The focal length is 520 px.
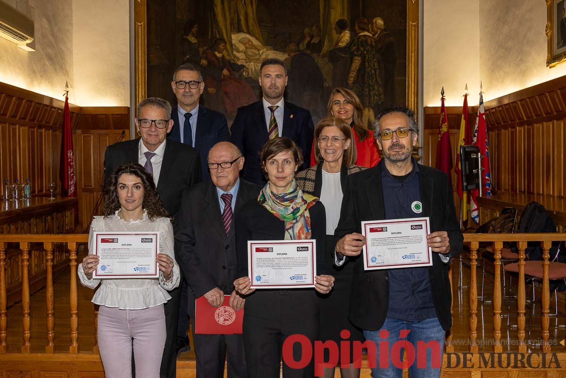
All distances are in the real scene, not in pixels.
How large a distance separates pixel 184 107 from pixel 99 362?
209cm

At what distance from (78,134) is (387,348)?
939cm

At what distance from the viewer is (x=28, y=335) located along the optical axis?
400cm

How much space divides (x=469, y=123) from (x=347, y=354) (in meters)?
7.67

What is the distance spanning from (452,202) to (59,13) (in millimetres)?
9226

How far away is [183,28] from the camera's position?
32.1 feet

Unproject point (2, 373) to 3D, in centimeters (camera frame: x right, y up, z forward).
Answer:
(-218, -143, 404)

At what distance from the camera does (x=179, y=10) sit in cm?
981

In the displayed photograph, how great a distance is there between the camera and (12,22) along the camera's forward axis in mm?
7438

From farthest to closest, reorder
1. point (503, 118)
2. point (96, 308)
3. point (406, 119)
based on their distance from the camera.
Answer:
point (503, 118), point (96, 308), point (406, 119)

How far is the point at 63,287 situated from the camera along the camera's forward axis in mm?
7152

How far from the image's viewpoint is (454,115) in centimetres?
1018

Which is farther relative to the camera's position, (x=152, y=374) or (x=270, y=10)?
(x=270, y=10)

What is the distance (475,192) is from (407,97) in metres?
2.46

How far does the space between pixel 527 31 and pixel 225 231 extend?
726cm

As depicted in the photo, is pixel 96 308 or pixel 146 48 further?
pixel 146 48

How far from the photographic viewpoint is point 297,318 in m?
2.62

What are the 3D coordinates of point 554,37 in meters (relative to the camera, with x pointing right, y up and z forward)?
(3.76, 2.10, 7.21)

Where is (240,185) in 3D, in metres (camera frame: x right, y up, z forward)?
(-0.26, 0.02, 3.15)

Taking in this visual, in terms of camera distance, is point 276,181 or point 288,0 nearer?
point 276,181

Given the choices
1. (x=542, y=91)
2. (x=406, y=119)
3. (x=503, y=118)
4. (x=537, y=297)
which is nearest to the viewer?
(x=406, y=119)

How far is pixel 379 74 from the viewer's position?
9.89 meters

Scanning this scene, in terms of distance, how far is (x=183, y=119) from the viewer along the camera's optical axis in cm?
385
